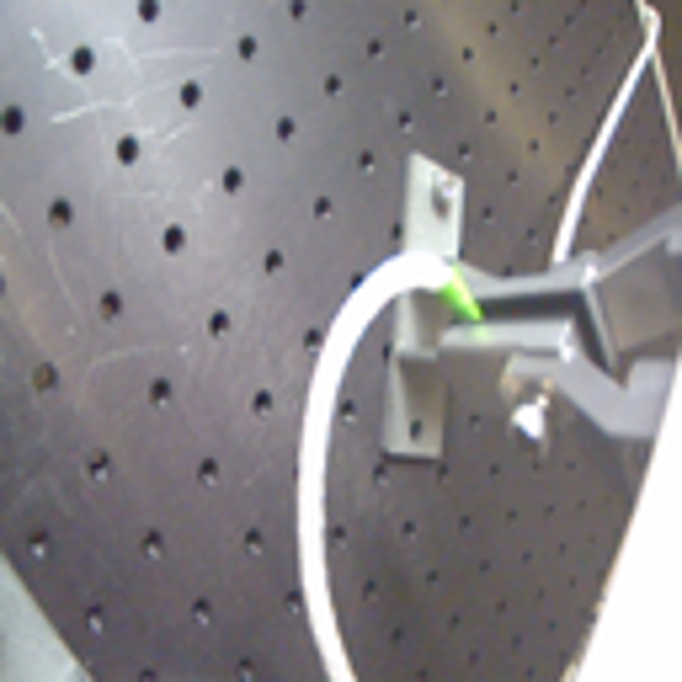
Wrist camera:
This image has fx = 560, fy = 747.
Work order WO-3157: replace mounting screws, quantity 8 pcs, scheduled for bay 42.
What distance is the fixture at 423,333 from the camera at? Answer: roughly 215 millimetres
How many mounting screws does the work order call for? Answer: The work order calls for 8 pcs of mounting screws.
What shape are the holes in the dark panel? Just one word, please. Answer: Round
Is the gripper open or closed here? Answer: I can't tell, because no gripper fingers can be clearly made out in this photo.
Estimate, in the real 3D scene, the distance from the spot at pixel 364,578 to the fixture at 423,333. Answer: roughly 74 millimetres
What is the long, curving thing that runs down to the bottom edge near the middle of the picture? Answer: It is a thick white cable or tube.
